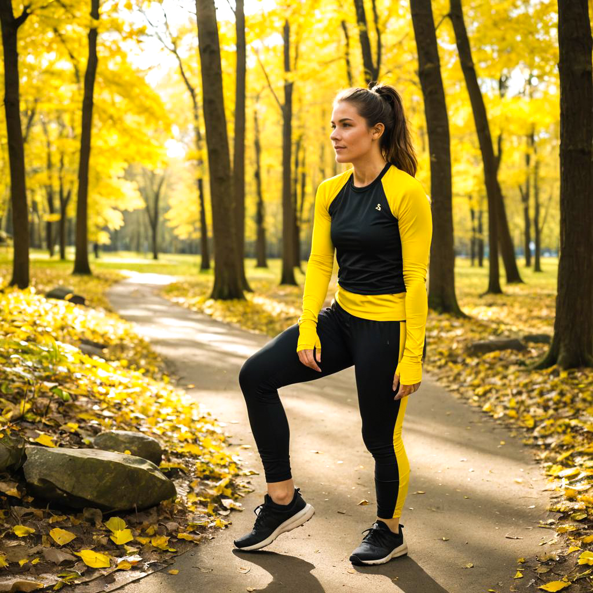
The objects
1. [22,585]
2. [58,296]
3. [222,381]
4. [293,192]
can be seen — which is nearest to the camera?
[22,585]

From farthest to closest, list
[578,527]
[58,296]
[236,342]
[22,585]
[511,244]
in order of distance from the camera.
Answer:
[511,244]
[58,296]
[236,342]
[578,527]
[22,585]

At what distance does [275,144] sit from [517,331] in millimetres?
25865

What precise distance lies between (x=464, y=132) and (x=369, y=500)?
804 inches

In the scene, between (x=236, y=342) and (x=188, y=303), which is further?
(x=188, y=303)

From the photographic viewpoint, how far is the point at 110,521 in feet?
12.1

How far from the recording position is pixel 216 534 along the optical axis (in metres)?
3.89

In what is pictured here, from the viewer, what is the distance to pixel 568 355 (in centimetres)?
725

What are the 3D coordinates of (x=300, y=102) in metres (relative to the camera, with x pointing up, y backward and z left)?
(7.90, -26.41, -0.18)

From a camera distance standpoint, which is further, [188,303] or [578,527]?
[188,303]

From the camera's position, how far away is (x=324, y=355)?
3.38 m

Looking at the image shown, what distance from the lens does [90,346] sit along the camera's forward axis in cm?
880

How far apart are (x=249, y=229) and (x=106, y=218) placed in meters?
15.6

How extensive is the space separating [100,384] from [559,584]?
14.1ft

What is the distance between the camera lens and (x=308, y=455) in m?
5.50

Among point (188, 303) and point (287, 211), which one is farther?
point (287, 211)

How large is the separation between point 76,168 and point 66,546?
96.4 ft

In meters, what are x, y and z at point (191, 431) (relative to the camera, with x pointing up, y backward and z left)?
(-1.19, -5.75, 0.93)

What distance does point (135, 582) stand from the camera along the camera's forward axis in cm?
319

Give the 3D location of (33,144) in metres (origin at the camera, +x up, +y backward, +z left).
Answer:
(7.65, -32.66, 13.21)

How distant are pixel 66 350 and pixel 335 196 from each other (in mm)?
3956

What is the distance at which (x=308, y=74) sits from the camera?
16812mm

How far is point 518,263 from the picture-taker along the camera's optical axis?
5438 cm
